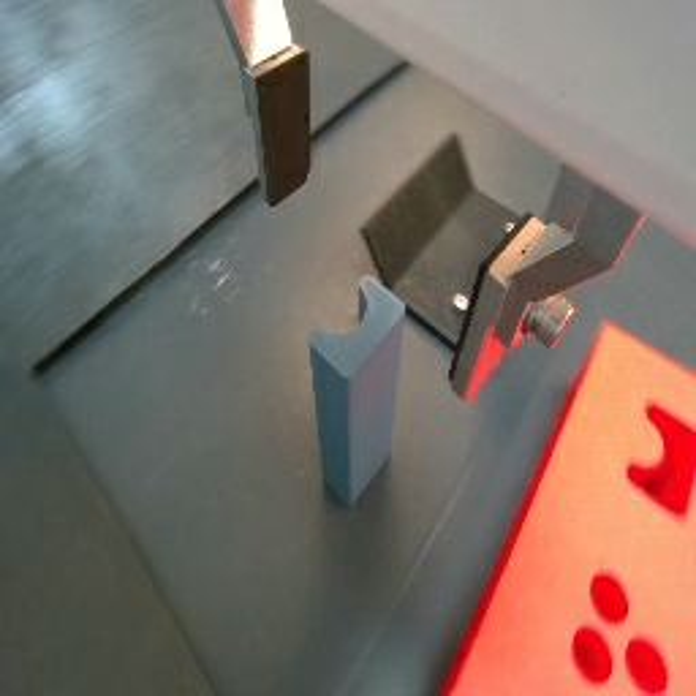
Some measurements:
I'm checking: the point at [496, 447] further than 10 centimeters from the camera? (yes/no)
Yes
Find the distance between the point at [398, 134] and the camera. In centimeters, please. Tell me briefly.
That's 41.3 centimeters.
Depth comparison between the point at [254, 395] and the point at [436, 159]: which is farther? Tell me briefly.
Farther: the point at [436, 159]
